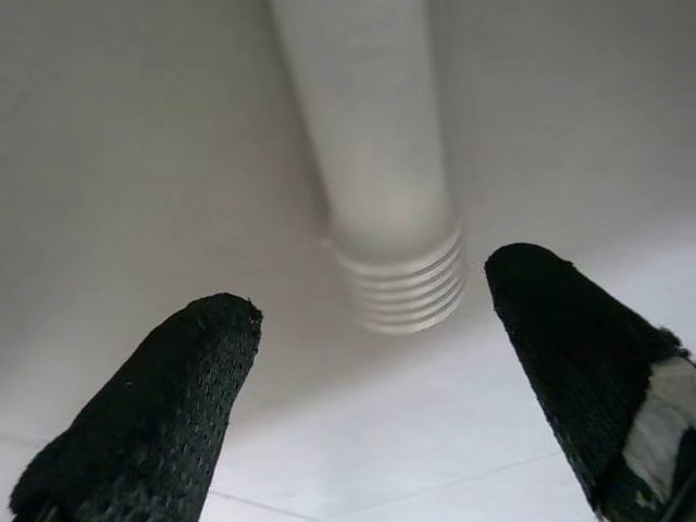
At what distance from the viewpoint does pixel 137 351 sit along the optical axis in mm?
74

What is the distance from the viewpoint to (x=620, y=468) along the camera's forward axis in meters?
0.06

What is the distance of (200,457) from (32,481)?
0.02 metres

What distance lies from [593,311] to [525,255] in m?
0.02

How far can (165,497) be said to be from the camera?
6.2cm

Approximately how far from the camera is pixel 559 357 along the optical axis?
0.07 metres

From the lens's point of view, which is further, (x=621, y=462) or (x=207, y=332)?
(x=207, y=332)

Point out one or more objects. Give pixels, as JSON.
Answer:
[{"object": "white round table leg", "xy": [370, 143]}]

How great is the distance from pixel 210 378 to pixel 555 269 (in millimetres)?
67

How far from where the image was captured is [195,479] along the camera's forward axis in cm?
7.0

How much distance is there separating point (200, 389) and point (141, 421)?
0.045 ft

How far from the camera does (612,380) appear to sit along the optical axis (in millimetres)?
63

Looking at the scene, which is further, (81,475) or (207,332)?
(207,332)

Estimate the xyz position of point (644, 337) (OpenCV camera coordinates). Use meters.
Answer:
(0.041, 0.011, 0.062)

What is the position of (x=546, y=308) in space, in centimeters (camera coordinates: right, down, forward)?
(3.5, 0.9, 7.9)

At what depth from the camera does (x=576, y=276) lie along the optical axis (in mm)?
82

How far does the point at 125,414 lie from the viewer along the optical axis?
0.06 m

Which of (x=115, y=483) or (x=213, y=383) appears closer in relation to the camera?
(x=115, y=483)
